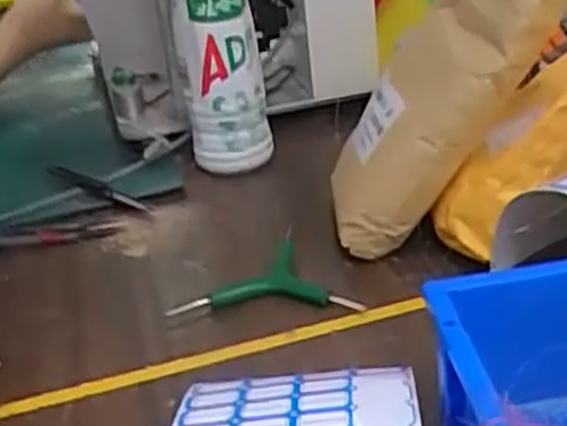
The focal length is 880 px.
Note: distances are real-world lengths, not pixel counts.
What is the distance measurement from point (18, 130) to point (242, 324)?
18.20 inches

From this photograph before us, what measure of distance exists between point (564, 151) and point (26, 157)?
507mm

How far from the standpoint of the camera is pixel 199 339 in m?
0.537

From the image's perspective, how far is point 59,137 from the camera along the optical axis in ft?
2.898

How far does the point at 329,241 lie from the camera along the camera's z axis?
0.618 meters

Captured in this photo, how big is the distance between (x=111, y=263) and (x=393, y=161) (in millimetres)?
217

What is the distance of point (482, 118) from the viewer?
570mm

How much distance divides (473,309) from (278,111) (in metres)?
0.464

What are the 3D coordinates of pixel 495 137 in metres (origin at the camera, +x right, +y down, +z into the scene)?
(0.146, -0.052, 0.598)

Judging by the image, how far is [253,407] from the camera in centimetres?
44.7

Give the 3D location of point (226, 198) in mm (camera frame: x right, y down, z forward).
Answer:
(-46, -12, 727)

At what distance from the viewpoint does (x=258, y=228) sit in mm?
655

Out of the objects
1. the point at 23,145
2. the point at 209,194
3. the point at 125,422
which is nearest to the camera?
the point at 125,422

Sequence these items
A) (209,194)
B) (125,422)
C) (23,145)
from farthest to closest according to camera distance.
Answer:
1. (23,145)
2. (209,194)
3. (125,422)

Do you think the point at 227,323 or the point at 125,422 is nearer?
the point at 125,422

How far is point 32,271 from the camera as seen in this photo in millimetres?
643

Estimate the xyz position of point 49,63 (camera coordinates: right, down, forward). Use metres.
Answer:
(-0.277, -0.177, 1.071)

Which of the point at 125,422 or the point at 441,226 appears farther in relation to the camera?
the point at 441,226

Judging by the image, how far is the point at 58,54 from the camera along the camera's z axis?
3.500ft

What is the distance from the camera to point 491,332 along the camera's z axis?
428mm

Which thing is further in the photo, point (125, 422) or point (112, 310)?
point (112, 310)

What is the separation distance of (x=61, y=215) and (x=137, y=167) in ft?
0.267

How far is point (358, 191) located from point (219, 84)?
18.1 centimetres
